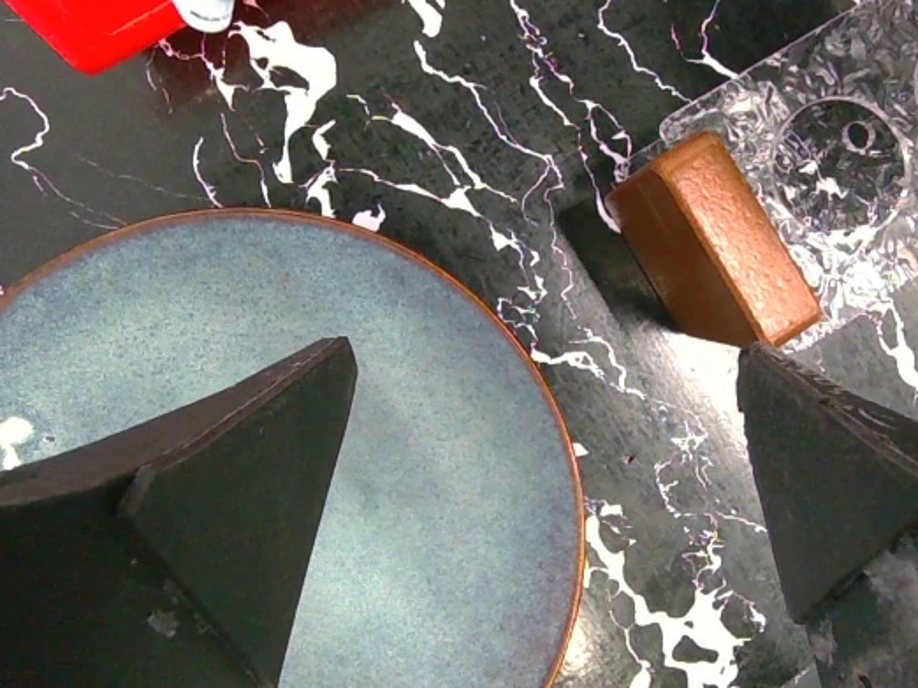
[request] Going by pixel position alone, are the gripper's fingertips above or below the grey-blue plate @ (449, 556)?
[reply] above
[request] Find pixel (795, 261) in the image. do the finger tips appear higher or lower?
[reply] lower
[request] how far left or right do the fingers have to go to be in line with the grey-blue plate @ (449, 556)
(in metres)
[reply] left by 0.033 metres
